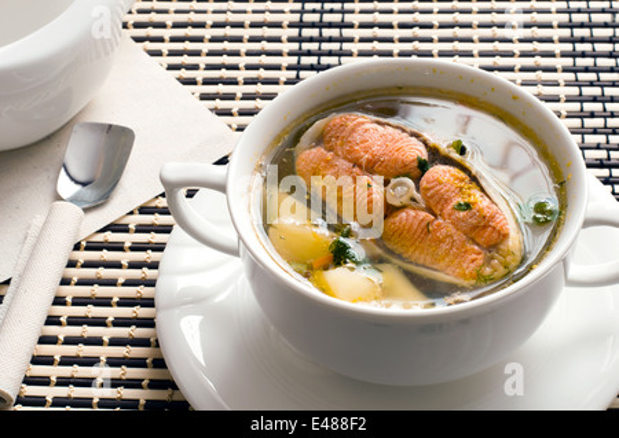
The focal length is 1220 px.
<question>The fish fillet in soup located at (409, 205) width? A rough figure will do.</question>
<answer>That'd be about 7 centimeters.</answer>
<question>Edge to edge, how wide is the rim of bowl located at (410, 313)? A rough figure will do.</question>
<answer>11 centimeters</answer>
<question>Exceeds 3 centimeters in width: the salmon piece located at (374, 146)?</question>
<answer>No</answer>
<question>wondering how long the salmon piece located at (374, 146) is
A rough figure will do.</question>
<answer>4 centimeters.</answer>
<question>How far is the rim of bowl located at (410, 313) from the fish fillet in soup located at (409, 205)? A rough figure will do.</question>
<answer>Best guess: 5 centimeters.</answer>
